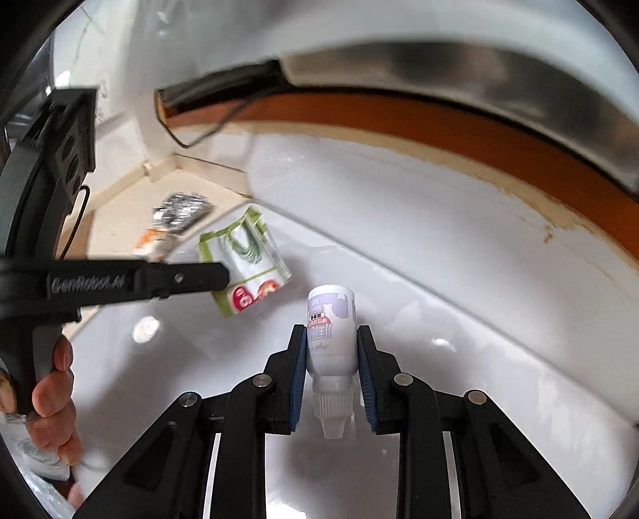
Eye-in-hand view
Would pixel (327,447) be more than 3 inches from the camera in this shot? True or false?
true
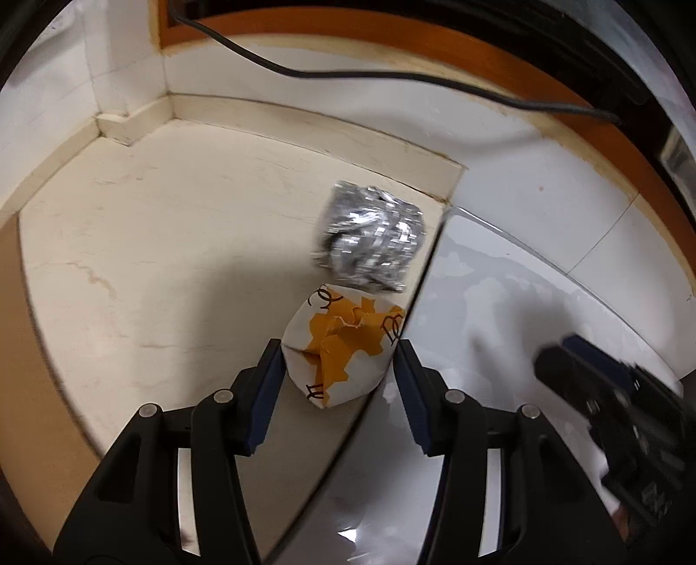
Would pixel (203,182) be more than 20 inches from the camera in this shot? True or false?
false
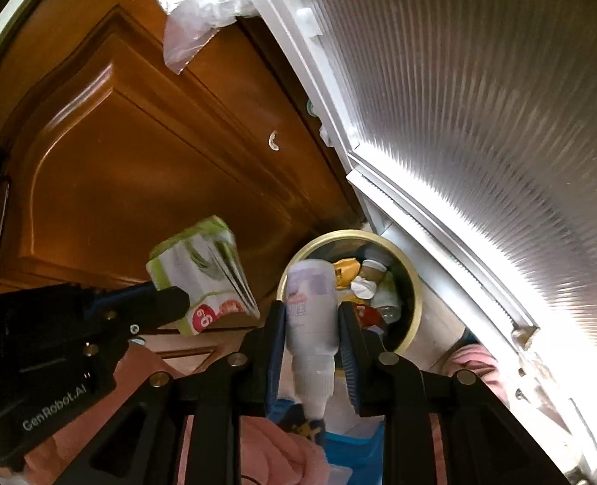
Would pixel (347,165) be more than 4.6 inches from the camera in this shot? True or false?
true
